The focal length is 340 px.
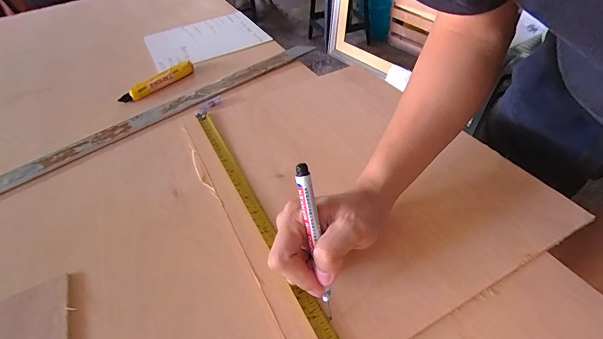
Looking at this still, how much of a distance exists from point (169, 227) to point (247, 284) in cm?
12.0

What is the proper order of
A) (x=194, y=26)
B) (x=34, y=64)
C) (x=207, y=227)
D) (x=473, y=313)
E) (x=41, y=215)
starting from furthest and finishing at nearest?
(x=34, y=64) → (x=194, y=26) → (x=41, y=215) → (x=207, y=227) → (x=473, y=313)

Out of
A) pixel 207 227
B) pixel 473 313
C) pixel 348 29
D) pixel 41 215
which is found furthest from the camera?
pixel 348 29

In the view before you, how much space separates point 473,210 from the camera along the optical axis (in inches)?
13.67

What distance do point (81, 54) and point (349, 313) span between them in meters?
0.955

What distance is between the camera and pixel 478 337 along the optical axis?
0.265 metres

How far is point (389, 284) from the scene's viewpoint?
296 millimetres

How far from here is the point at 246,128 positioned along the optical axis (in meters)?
0.491

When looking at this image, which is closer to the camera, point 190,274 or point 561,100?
point 190,274

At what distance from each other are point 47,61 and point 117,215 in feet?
2.604

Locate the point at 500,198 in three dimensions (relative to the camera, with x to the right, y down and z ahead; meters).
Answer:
(0.213, 0.031, 0.359)

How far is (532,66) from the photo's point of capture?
1.481 feet

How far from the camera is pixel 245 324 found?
284 mm

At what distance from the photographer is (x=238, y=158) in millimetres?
437

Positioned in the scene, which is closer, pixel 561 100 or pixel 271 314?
pixel 271 314

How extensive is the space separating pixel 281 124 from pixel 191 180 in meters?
0.151

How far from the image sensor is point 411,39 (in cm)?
225.5

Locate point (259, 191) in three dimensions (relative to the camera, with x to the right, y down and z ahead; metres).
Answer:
(-0.049, 0.025, 0.388)

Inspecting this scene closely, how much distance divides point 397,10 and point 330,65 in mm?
582

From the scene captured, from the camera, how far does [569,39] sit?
248mm

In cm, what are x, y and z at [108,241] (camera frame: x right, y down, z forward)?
(-20.9, 7.8, 36.4)

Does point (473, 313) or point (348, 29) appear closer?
point (473, 313)

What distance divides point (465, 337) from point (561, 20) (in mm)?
246
